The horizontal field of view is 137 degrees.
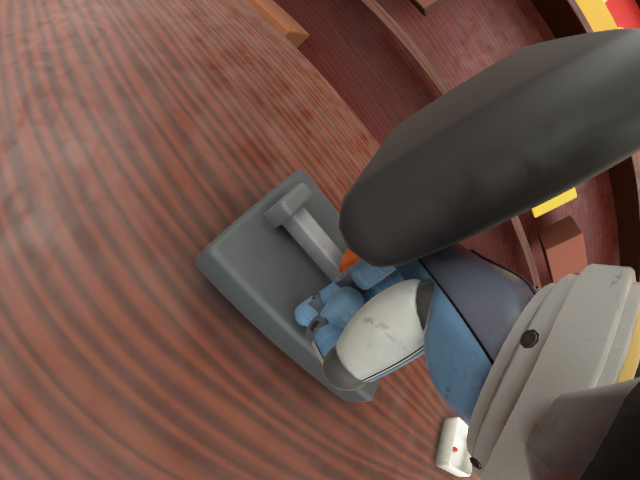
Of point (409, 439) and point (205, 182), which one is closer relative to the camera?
point (205, 182)

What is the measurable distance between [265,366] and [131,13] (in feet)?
1.380

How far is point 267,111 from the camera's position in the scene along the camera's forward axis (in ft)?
0.971

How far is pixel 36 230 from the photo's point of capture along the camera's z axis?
9.5 centimetres

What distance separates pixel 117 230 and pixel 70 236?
0.033m

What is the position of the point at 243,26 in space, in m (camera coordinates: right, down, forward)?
(-0.133, -0.370, 0.349)

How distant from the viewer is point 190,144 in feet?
0.661

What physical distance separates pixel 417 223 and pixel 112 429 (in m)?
0.178

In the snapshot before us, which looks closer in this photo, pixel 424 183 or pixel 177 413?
pixel 424 183

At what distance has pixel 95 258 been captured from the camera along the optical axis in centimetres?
12.1

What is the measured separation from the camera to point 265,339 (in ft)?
0.609

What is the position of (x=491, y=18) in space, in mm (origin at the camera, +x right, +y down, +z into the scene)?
(724, -935, 689)

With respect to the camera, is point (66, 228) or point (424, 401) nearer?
point (66, 228)

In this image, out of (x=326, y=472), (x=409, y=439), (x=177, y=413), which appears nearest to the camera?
(x=177, y=413)

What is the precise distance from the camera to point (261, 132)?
0.273m

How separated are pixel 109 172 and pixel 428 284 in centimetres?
20.1

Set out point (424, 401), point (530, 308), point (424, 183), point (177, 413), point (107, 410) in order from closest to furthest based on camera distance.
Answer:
point (530, 308) → point (424, 183) → point (107, 410) → point (177, 413) → point (424, 401)

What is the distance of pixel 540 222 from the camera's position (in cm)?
109.0

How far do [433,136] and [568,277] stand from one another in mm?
52

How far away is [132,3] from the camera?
19.1 centimetres

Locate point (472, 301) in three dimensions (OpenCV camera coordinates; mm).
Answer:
(39, 16, 59)

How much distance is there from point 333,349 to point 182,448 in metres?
0.122

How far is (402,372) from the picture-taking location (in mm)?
284
